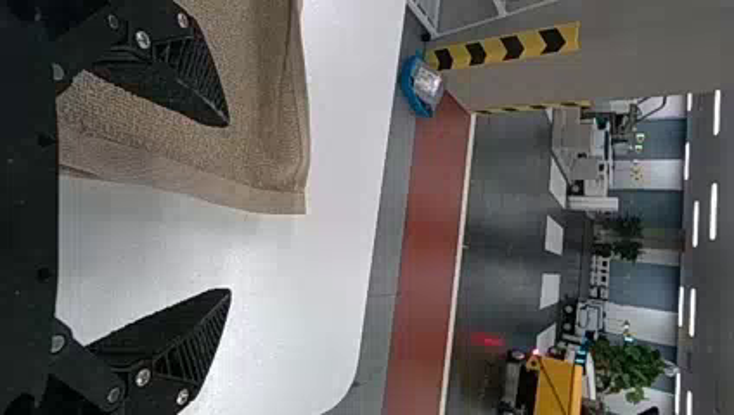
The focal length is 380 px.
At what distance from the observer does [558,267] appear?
716.6 centimetres

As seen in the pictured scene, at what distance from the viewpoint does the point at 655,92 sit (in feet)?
6.947

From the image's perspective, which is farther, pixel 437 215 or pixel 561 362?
pixel 561 362

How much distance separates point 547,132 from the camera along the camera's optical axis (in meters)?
5.717

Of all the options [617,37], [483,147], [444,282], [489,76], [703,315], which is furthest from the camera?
[703,315]

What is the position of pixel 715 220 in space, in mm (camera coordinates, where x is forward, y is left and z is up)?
(7818, -7198, -304)

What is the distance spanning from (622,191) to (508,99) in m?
12.740

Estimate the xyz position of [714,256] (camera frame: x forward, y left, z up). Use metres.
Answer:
(7.974, -7.304, -1.089)

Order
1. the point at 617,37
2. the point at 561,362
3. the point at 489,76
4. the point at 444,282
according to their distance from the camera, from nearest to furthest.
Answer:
the point at 617,37 → the point at 489,76 → the point at 444,282 → the point at 561,362

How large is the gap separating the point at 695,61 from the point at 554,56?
0.629m

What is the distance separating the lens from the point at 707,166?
8.930 metres

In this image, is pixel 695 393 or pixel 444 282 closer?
pixel 444 282

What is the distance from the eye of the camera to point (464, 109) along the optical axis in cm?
273.9

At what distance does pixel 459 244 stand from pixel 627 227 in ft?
41.000

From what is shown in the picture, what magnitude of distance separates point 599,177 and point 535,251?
368.3cm

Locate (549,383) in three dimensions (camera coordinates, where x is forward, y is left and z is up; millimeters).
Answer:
(3892, -1847, -1851)

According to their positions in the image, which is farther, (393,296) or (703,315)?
(703,315)

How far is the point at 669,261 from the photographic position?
12.095 m

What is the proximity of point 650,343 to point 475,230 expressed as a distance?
42.308 feet

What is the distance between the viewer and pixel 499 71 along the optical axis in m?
2.112

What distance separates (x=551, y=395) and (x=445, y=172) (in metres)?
2.871

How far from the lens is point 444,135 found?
248.8cm

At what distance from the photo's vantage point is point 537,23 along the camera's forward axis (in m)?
1.821
